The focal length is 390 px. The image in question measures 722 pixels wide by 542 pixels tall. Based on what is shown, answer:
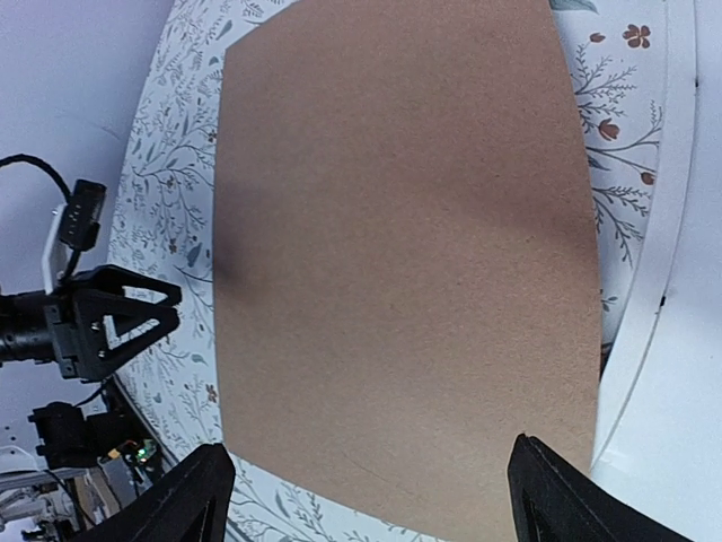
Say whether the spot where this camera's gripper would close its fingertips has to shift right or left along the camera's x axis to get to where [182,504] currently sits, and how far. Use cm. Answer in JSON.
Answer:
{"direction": "left", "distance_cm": 4.2}

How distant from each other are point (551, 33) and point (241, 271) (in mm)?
277

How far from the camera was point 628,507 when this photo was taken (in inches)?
2.07

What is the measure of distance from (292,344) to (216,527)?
18.8cm

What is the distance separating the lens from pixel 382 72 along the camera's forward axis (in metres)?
0.23

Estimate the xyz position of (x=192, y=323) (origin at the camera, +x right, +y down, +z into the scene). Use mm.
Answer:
(-171, 54, 357)

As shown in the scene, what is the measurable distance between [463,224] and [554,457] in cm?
13.0

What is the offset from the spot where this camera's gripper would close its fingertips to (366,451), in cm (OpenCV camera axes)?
(0.1, 6.2, 13.1)

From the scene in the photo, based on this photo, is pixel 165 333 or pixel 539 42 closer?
pixel 539 42

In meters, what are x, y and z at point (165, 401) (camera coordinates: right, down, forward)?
(-0.236, 0.158, 0.400)

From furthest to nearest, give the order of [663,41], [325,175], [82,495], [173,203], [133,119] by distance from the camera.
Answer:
[82,495], [133,119], [173,203], [325,175], [663,41]

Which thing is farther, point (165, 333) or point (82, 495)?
point (82, 495)

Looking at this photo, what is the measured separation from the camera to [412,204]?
20.7 centimetres

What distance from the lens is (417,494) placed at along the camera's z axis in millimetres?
199

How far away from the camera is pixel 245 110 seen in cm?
31.4

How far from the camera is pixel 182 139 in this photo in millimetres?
385

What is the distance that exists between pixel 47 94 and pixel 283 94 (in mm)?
447

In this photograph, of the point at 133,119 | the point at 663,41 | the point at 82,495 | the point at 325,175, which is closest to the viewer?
the point at 663,41

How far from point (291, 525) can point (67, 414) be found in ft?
1.14

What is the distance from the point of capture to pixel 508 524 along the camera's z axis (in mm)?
165

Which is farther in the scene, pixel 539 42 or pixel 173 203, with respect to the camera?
pixel 173 203

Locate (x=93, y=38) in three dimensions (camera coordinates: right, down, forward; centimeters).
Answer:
(-42.3, -36.0, 42.5)

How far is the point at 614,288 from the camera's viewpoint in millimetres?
156

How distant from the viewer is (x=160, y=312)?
25.9cm

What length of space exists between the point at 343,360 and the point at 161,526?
18.3cm

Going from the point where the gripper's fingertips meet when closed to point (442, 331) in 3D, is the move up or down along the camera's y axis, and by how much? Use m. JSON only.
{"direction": "up", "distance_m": 0.020}

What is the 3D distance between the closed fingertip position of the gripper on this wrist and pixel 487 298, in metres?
0.11
